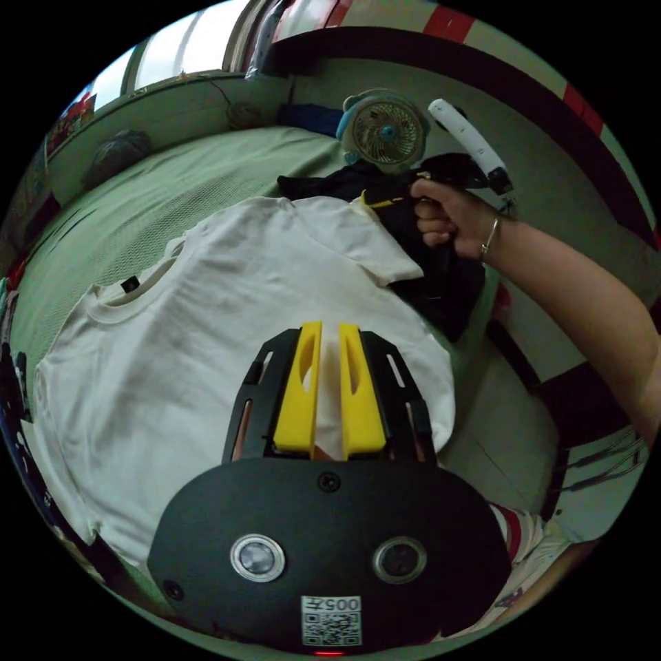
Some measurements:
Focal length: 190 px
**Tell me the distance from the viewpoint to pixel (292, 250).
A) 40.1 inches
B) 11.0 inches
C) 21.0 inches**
B

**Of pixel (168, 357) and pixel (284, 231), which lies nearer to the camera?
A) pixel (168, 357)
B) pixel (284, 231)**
A

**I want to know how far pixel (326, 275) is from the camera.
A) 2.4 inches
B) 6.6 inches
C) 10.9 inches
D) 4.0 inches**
C

